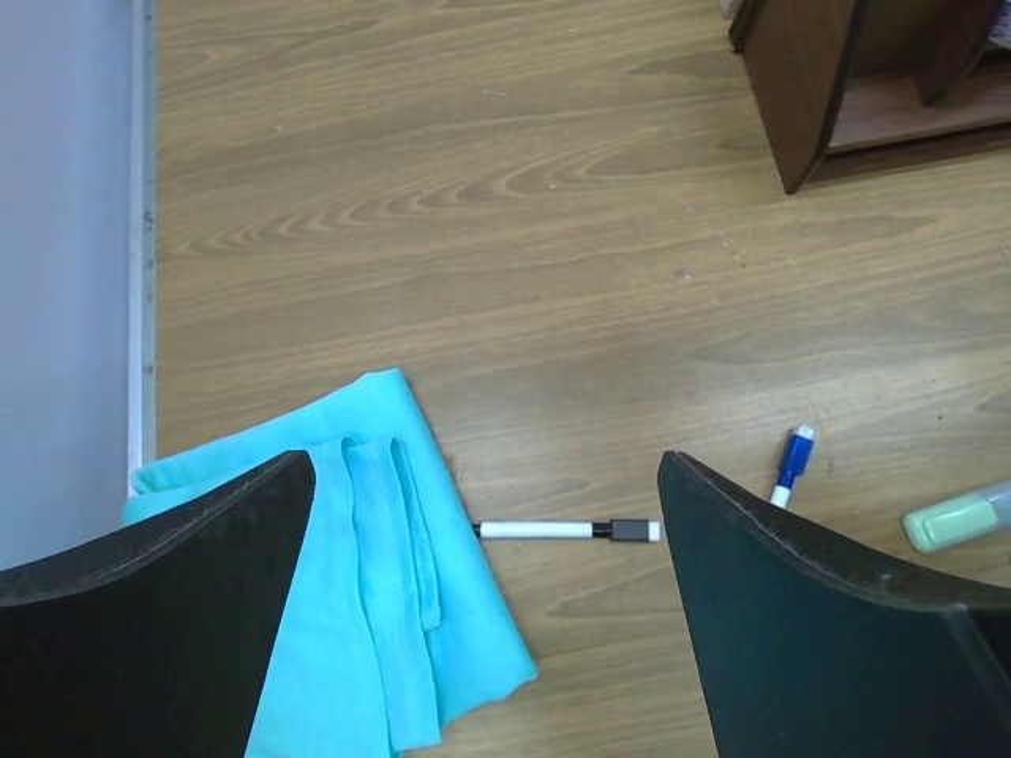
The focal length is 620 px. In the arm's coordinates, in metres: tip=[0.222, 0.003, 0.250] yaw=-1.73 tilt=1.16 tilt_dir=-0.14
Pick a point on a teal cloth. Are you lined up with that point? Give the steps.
Teal cloth: pixel (364, 585)
Going straight down, the gripper lands at: (516, 525)
Gap right in the picture ≈ -0.086 m
Gap up in the picture ≈ -0.034 m
Picture right, in the arm's axes = (cos(yaw), sin(yaw)) = (cos(-1.73), sin(-1.73)) = (-0.159, -0.987)
Picture up, in the arm's axes = (-sin(yaw), cos(yaw)) = (0.987, -0.159)
Move = gap right · picture right + gap up · picture up = -0.086 · (-0.159, -0.987) + (-0.034) · (0.987, -0.159) = (-0.020, 0.090) m
New position = tip + move = (0.222, 0.003) + (-0.020, 0.090) = (0.202, 0.093) m
Distance to move = √((-0.020)² + 0.090²) = 0.092 m
Lined up (within 0.02 m)? 0.092 ≥ 0.02, so no
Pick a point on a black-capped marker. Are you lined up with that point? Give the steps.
Black-capped marker: pixel (569, 531)
Going straight down, the gripper lands at: (516, 525)
Gap right in the picture ≈ 0.032 m
Gap up in the picture ≈ -0.003 m
Picture right, in the arm's axes = (cos(yaw), sin(yaw)) = (cos(-1.73), sin(-1.73)) = (-0.159, -0.987)
Picture up, in the arm's axes = (-sin(yaw), cos(yaw)) = (0.987, -0.159)
Move = gap right · picture right + gap up · picture up = 0.032 · (-0.159, -0.987) + (-0.003) · (0.987, -0.159) = (-0.008, -0.031) m
New position = tip + move = (0.222, 0.003) + (-0.008, -0.031) = (0.214, -0.028) m
Distance to move = √((-0.008)² + (-0.031)²) = 0.032 m
Lined up (within 0.02 m)? 0.032 ≥ 0.02, so no
